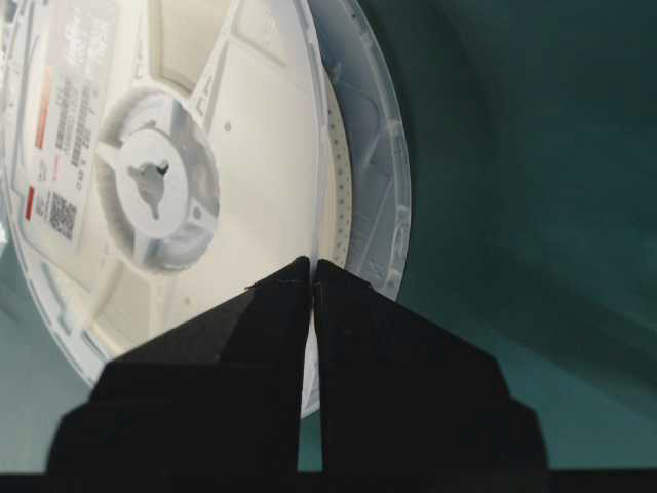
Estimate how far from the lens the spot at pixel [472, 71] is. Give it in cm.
About 14.6 cm.

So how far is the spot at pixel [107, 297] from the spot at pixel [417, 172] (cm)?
About 12.2 cm.

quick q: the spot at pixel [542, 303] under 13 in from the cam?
Yes.

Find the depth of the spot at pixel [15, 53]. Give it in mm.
About 231 mm.

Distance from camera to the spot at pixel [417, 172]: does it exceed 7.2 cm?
Yes.

